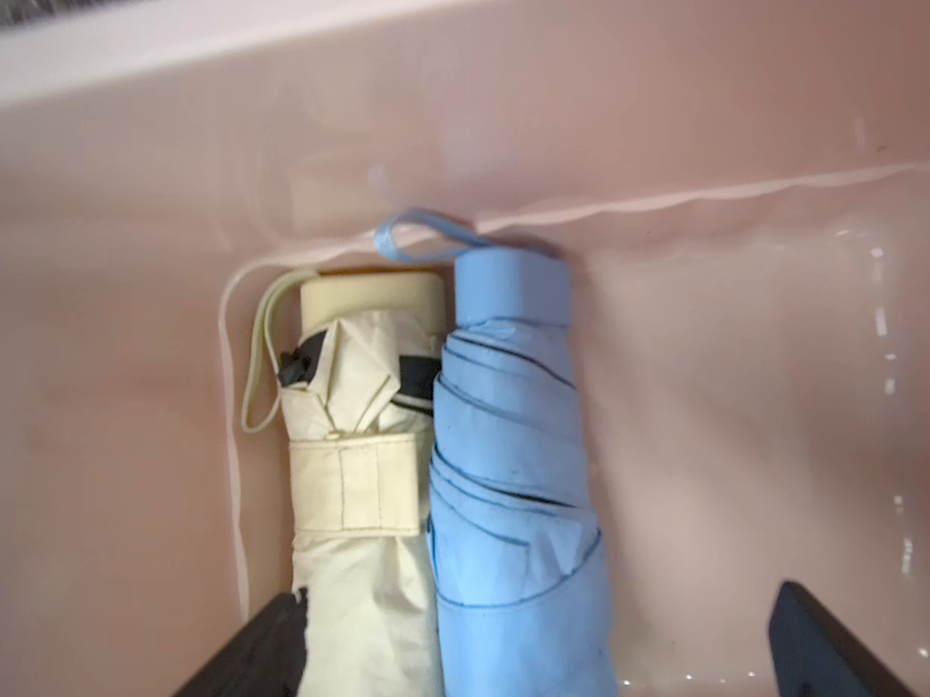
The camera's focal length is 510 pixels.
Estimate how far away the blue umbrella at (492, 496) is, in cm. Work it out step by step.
Real size ≈ 5.1 cm
Opposite edges: (431, 506), (587, 483)
Size in pixels = √((587 − 431)² + (506 − 483)²) = 158 px
Depth = focal length × real size / size in pixels = 510 × 5.1 / 158 = 16.5 cm
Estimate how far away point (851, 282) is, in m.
0.199
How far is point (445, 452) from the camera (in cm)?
15.9
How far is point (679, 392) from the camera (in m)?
0.208
